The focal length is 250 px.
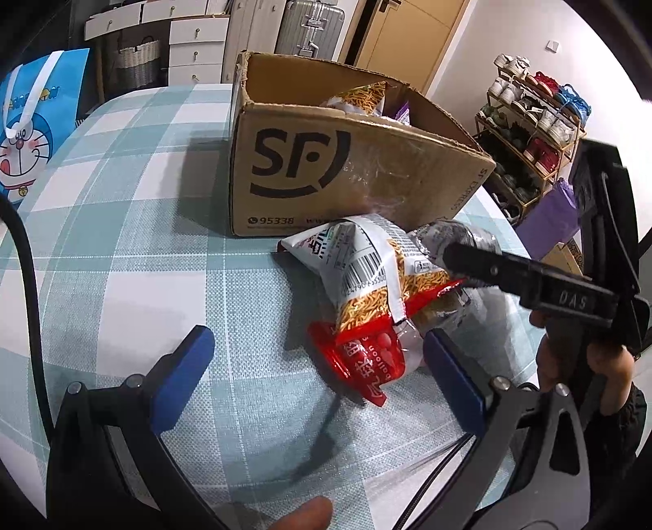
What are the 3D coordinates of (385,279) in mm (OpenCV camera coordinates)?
(32, 12, 118)

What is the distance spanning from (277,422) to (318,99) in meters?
0.286

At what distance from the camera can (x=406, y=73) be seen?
5.389 ft

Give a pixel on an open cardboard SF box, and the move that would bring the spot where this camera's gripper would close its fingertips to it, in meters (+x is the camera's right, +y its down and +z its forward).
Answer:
[346,171], offset (0.017, -0.084, 0.011)

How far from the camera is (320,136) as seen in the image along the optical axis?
11.7cm

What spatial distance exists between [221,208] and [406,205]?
14.6cm

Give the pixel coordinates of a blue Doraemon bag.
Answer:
(29, 134)

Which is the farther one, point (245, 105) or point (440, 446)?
point (440, 446)

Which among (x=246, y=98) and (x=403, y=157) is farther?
(x=403, y=157)

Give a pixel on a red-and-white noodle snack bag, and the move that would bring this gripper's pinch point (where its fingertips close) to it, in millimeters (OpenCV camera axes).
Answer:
[366, 293], offset (22, -17, -18)

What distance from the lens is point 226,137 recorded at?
252 mm

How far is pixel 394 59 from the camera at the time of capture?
1.496 meters

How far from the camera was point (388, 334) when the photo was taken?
132 mm

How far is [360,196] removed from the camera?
162mm

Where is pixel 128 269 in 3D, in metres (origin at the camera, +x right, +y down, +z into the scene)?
(-0.132, 0.010, 0.136)

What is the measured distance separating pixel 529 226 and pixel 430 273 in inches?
55.94

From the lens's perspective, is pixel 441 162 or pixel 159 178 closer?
pixel 441 162

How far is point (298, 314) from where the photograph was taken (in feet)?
0.507

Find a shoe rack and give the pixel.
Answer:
[533, 134]

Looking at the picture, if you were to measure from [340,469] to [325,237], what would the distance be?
0.452 feet

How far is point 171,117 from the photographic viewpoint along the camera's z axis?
0.260m
